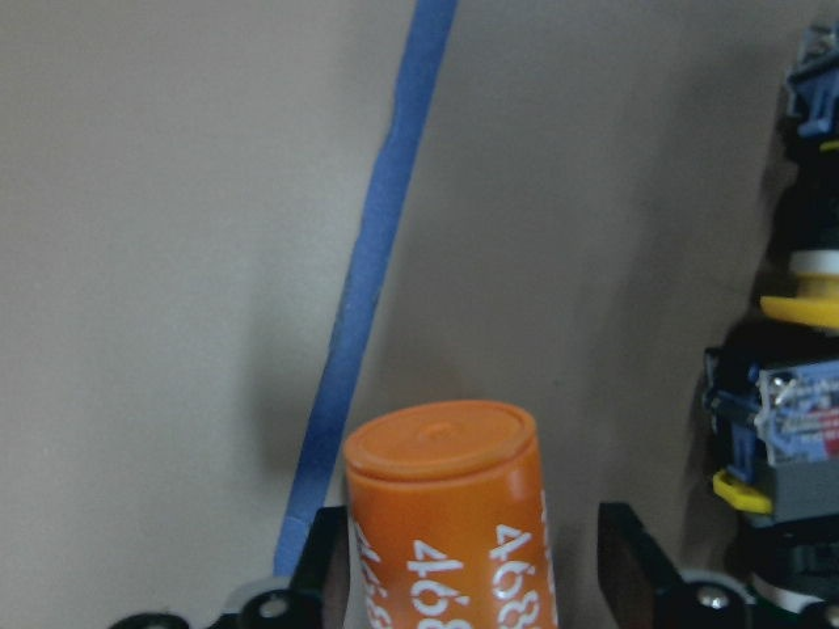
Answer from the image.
From the lens, the orange cylinder at (443, 475) is about 12.6 centimeters away.
Seen from the wrist camera, the orange cylinder at (443, 475) is offset from the fingertips by 0.8 centimeters to the left.
For the jaws to point directly at the orange cylinder at (443, 475), the camera frame direction is up.
